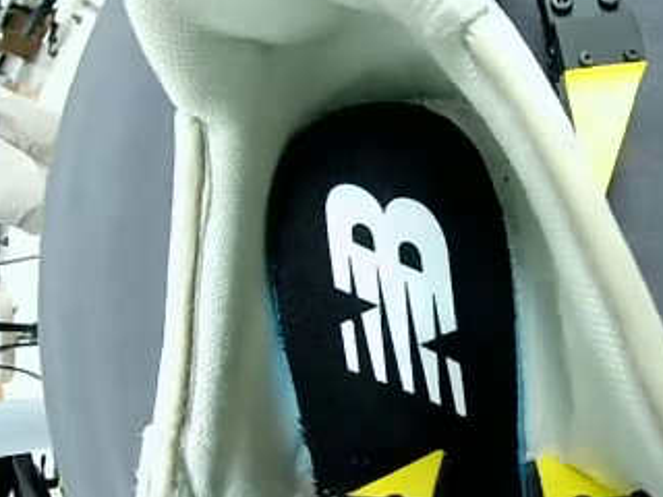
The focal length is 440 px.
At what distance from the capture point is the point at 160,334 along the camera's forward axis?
20.8 centimetres

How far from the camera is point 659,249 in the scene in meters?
0.10

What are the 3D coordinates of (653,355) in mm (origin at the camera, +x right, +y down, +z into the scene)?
(47, 16, 50)

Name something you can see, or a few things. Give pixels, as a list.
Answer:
- black insole (388, 284)

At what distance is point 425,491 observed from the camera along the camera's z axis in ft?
0.27

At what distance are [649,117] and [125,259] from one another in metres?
0.26

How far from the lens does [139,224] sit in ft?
0.76

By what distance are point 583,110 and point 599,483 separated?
0.08 meters

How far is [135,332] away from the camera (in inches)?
8.71

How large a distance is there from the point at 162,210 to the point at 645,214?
8.60 inches

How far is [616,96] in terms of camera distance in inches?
3.02

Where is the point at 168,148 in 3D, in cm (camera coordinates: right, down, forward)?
(-9.5, -5.6, 23.0)

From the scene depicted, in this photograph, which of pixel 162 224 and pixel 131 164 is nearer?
pixel 162 224

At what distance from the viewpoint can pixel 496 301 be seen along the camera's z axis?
10.4cm

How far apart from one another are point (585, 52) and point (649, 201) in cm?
6.0

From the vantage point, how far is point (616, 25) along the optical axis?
0.240ft
